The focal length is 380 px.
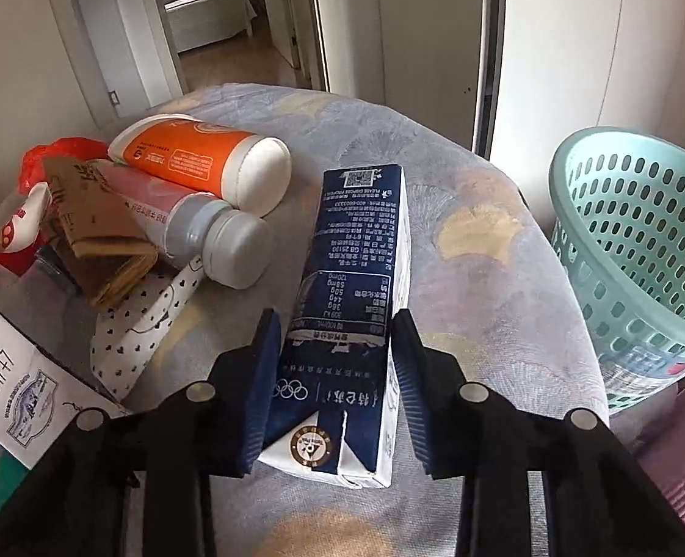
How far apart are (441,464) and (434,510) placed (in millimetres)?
85

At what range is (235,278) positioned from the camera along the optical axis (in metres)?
0.193

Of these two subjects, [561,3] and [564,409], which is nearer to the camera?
[564,409]

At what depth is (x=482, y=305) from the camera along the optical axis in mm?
184

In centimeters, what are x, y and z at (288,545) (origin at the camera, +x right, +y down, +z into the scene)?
(-2.1, 11.2, 12.7)

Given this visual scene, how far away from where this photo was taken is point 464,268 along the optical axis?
0.651 feet

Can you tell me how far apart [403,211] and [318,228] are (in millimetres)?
39

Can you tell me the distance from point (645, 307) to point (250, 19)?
3.846 metres

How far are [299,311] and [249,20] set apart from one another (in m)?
3.806

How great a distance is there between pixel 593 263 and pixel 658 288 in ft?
0.937

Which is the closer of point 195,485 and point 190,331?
point 195,485

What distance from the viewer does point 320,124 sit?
0.298 m

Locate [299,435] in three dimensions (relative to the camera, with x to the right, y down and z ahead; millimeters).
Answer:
(-12, 46, 103)

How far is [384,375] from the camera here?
11.2 cm

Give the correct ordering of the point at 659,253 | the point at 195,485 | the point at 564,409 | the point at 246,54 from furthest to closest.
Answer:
the point at 246,54 > the point at 659,253 > the point at 564,409 > the point at 195,485

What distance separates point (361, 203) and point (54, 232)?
0.196 meters

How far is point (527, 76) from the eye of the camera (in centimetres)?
56.2

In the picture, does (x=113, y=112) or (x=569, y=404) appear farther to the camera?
(x=113, y=112)

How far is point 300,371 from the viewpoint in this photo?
11.6 centimetres

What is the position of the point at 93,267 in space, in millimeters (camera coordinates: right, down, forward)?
(-132, -2, 170)

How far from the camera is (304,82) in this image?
2.123 m

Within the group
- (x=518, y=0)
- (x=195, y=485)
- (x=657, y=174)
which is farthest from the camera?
(x=518, y=0)

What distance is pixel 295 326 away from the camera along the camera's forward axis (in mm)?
126
